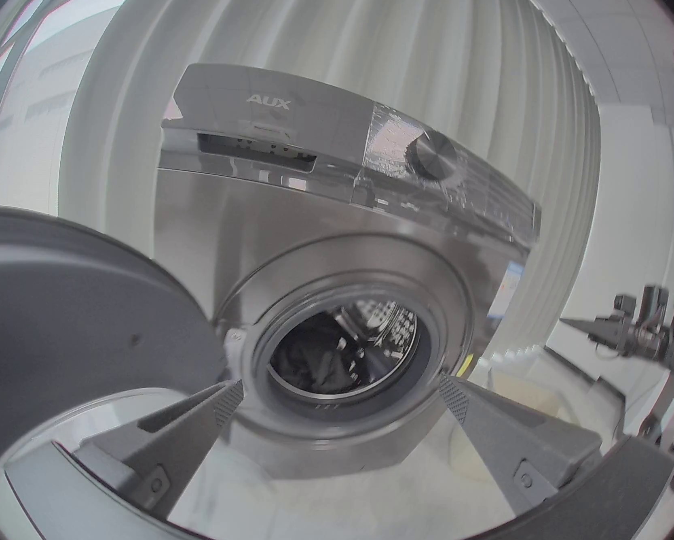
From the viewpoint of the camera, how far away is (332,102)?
18.0 centimetres

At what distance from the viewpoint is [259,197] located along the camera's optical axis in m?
0.196

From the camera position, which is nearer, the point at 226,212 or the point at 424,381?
the point at 226,212

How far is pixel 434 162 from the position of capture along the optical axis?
0.685 feet

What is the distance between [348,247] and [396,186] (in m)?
0.086

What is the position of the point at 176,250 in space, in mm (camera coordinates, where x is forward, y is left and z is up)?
(195, 175, 22)

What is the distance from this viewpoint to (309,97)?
0.571ft

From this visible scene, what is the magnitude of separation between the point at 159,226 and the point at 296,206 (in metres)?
0.152

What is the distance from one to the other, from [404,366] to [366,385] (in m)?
0.106

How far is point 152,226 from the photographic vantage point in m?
0.180

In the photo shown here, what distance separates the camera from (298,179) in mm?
197

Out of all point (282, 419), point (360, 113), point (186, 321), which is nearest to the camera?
point (186, 321)

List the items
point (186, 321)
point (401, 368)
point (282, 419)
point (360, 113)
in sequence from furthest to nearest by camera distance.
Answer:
1. point (401, 368)
2. point (282, 419)
3. point (360, 113)
4. point (186, 321)

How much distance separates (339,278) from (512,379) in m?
0.831

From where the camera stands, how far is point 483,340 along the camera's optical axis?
360 millimetres

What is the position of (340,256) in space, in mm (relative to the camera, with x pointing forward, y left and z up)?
(240, -4, 16)

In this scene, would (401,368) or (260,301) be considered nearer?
(260,301)

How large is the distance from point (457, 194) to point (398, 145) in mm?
96

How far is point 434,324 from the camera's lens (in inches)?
12.25

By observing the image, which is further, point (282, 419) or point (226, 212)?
point (282, 419)

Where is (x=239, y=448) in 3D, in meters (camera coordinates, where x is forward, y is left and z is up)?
(0.324, 0.203, -0.368)

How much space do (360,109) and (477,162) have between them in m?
0.176

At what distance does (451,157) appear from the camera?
213 mm
